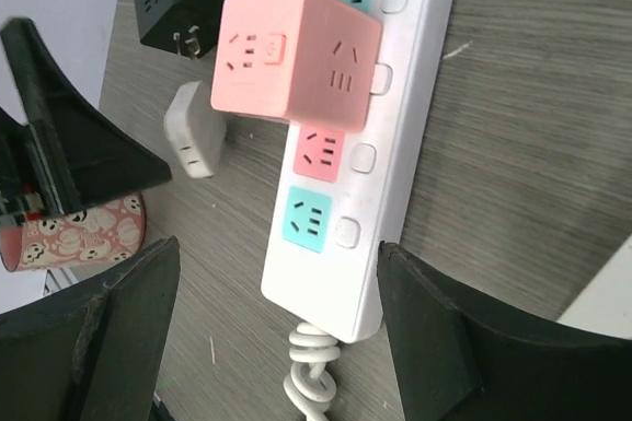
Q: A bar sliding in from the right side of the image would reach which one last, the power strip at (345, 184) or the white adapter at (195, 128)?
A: The white adapter.
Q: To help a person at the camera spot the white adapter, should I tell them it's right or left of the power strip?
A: Left.
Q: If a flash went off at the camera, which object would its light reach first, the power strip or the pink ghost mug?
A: The power strip.
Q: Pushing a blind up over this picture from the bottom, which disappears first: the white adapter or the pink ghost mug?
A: The pink ghost mug.
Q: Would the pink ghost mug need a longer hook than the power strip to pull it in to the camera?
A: Yes.
